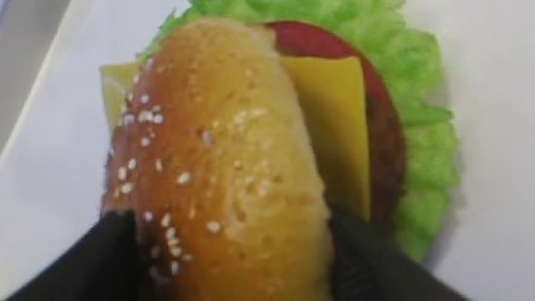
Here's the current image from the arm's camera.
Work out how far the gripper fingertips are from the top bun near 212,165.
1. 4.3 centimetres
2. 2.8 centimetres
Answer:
2
